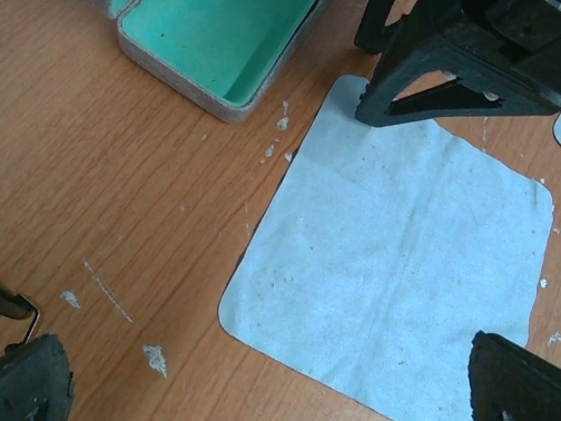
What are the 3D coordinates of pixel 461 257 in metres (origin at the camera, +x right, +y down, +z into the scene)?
(0.085, 0.022, 0.209)

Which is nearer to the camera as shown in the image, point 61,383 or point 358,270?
point 61,383

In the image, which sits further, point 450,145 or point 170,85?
point 450,145

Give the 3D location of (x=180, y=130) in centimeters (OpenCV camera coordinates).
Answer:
(-4.3, -3.4, 18.6)

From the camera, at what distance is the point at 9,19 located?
177 millimetres

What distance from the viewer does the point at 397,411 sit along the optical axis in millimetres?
181

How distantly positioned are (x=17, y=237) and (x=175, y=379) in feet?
0.259

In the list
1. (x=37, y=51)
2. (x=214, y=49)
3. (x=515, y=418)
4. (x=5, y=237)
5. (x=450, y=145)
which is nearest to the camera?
(x=515, y=418)

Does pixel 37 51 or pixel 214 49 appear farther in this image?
pixel 214 49

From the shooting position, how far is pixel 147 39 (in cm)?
19.1

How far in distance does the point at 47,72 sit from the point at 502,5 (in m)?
0.167

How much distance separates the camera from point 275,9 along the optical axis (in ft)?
0.708

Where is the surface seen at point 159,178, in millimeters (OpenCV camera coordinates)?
(-50, -13, 178)

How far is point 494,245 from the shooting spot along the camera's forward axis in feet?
0.711

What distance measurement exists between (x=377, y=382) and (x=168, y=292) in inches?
3.68

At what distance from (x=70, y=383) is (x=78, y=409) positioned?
0.065 m

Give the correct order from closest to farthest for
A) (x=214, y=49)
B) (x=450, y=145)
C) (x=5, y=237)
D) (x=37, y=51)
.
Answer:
1. (x=5, y=237)
2. (x=37, y=51)
3. (x=214, y=49)
4. (x=450, y=145)

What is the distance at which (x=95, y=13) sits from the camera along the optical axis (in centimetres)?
18.9

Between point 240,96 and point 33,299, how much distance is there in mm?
116

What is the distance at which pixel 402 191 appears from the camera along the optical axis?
210 mm

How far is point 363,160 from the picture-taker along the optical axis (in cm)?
20.8

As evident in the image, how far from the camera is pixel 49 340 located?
0.286 ft

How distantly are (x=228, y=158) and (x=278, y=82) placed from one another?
4.7cm
